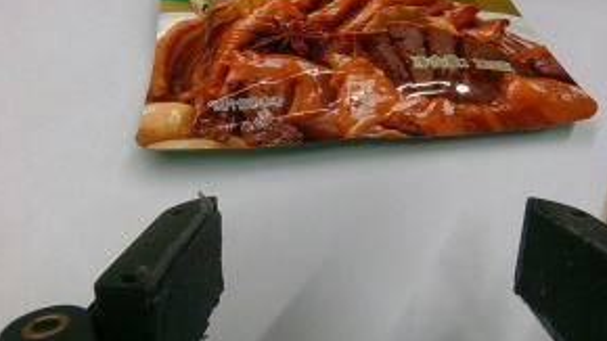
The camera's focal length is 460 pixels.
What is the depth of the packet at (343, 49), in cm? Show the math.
Actual size: about 16.1 cm
Edge pixels: (155, 49), (547, 49)
Size in pixels = 547 - 155 = 392 px
Distance = focal length * actual size / size in pixels = 460 * 16.1 / 392 = 18.9 cm
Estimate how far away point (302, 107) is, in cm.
16.1
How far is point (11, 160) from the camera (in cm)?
15.9
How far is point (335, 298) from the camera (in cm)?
13.2
